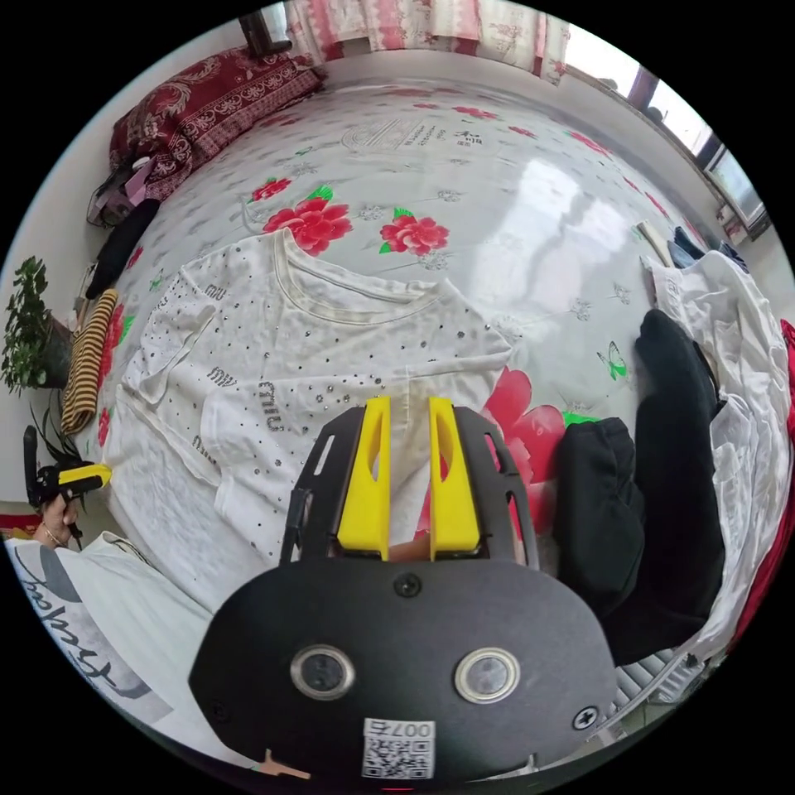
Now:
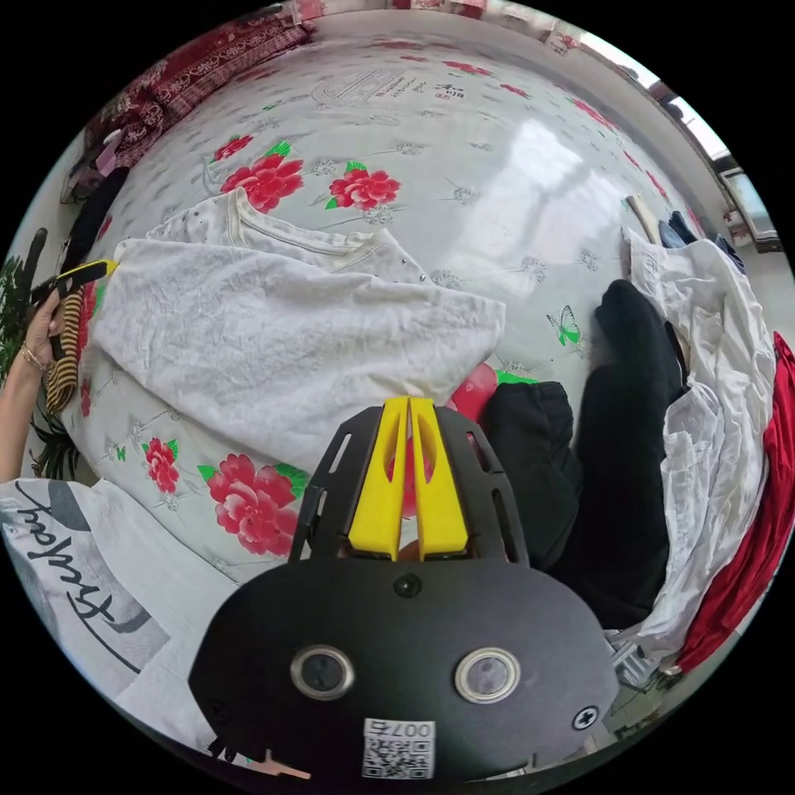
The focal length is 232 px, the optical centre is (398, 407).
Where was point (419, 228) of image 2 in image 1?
[473, 274]
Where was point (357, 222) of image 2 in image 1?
[413, 267]
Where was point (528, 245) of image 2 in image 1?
[569, 285]
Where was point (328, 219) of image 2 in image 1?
[383, 263]
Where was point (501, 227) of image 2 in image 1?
[544, 270]
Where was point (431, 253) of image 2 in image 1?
[488, 299]
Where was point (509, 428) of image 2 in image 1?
[582, 468]
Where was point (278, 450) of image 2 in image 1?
hidden
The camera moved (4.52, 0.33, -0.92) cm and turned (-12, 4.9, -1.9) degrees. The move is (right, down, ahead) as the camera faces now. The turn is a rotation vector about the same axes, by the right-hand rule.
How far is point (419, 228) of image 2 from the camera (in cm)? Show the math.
In image 1: (473, 274)
Lens distortion: too large to triangulate
Depth ≈ 19.4 cm
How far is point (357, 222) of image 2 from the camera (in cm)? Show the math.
In image 1: (413, 267)
Lens distortion: too large to triangulate
Depth ≈ 19.0 cm
